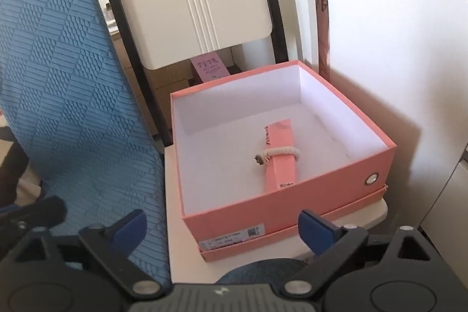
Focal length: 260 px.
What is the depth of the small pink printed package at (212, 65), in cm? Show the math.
Actual size ≈ 15.4 cm
Endpoints: (194, 71), (223, 62)
Size in the image = √((223 - 194)² + (71 - 62)²) = 30 px
Distance from the camera = focal length · actual size / size in the image = 260 · 15.4 / 30 = 133.5 cm
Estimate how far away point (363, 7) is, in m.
0.33
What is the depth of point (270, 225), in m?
0.33
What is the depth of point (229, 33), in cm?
50.7
